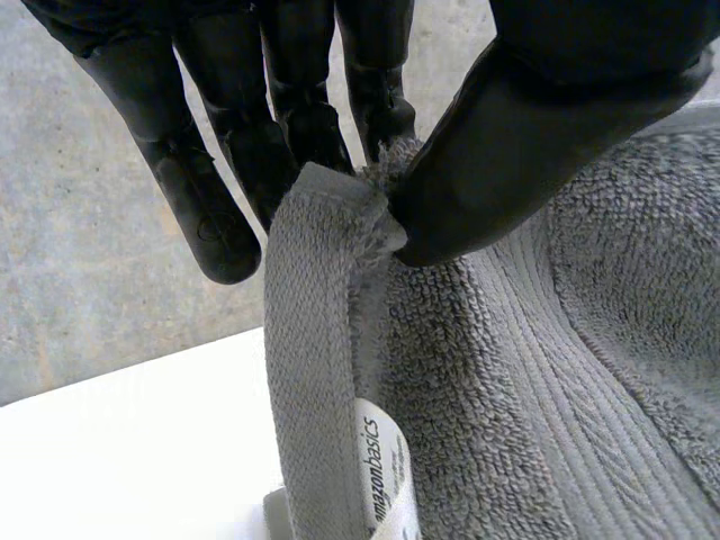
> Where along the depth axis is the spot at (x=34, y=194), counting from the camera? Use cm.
Depth: 44.8 centimetres.
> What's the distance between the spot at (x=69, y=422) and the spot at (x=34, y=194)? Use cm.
I get 23.3 centimetres.
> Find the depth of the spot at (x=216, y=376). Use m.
About 0.442 metres.
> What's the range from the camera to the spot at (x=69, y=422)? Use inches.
About 15.8 inches from the camera.
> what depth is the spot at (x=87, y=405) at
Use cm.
Estimated at 42.9 centimetres.
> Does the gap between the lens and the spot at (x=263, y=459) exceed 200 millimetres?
yep
